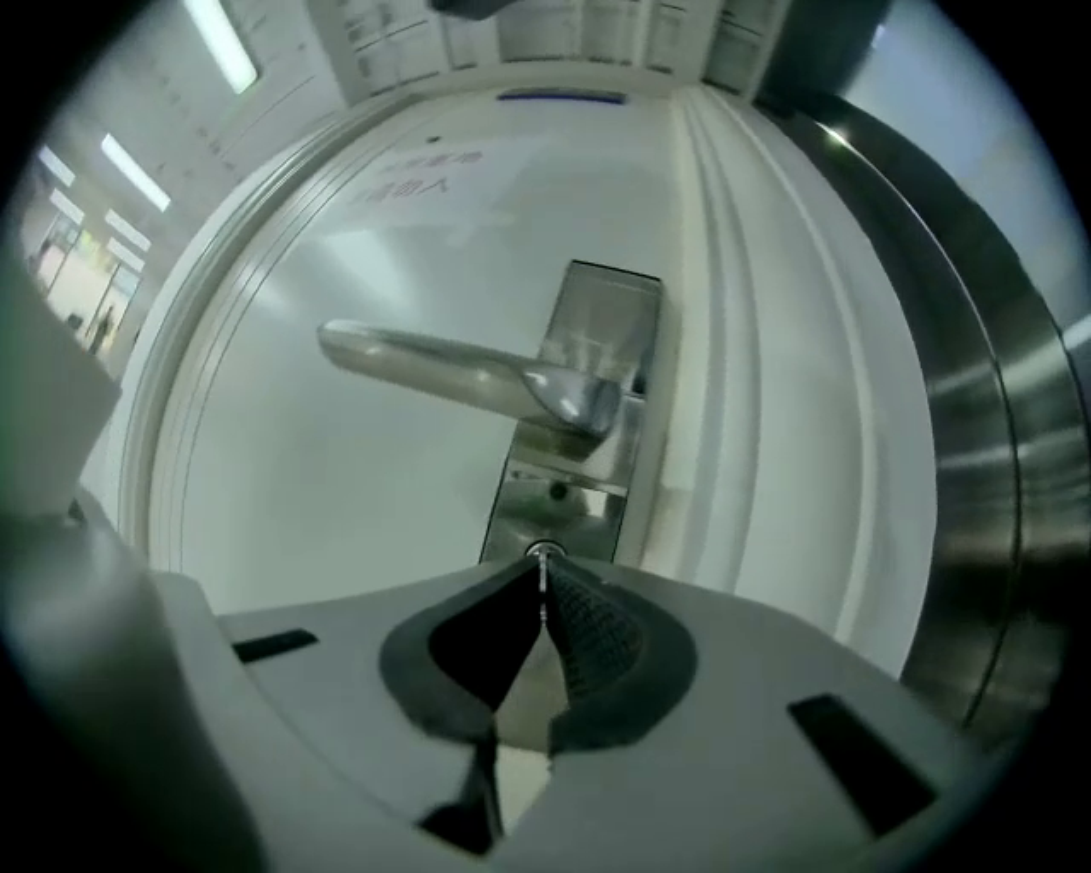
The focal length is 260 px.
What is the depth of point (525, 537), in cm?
12.1
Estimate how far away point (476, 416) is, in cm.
14.9
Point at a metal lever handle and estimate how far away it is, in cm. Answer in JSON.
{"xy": [558, 398], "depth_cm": 8.1}
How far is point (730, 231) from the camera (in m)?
0.136
